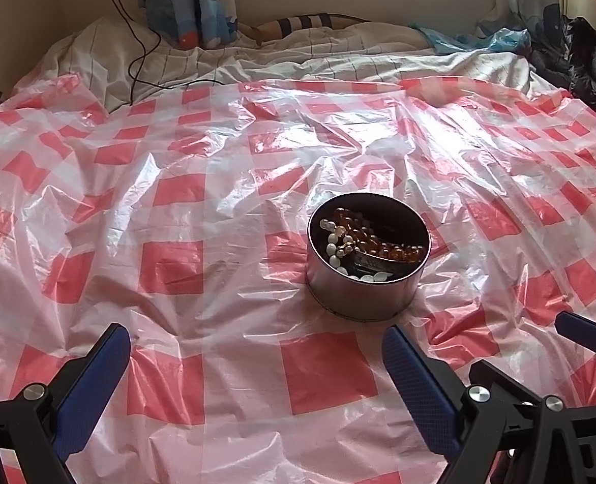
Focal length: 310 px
the checked sheet at (206, 193) range from camera - 31.8 centimetres
distance from the checked sheet at (206, 193) to the bed at (307, 56) - 59.9 centimetres
range to the bed at (307, 56) - 71.4 centimetres
pixel (325, 445) observed depth - 16.1 centimetres
